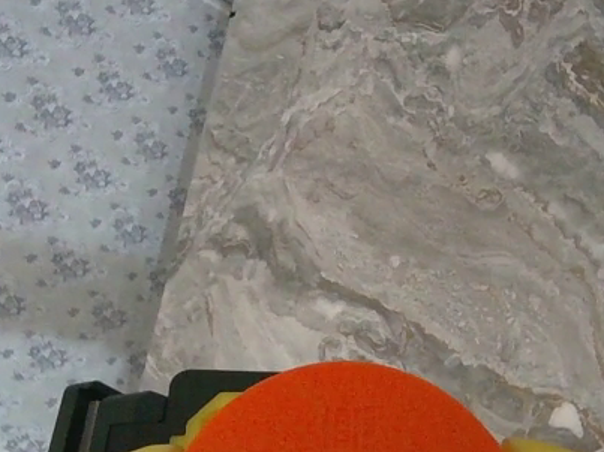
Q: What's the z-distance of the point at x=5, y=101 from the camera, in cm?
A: In camera coordinates, the point at x=5, y=101 has a depth of 68.4 cm.
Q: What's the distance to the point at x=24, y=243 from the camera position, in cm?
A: The point at x=24, y=243 has a depth from the camera of 70.8 cm.
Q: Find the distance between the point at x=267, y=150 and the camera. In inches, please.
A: The distance between the lens and the point at x=267, y=150 is 25.3 in.
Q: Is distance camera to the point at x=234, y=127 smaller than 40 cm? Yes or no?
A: no
